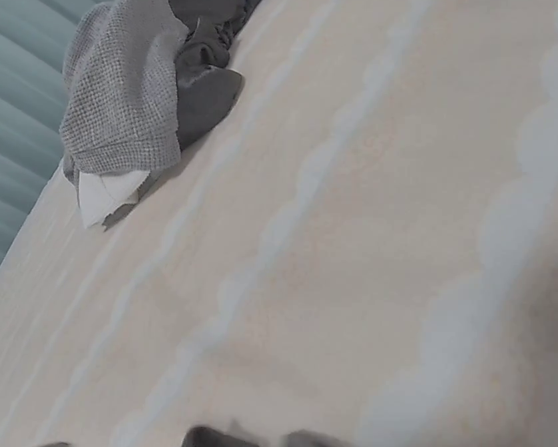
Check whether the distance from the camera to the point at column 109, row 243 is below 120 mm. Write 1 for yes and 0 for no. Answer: 0
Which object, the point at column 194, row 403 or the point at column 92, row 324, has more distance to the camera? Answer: the point at column 92, row 324
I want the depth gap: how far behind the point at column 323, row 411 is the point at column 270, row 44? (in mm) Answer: 163 mm.
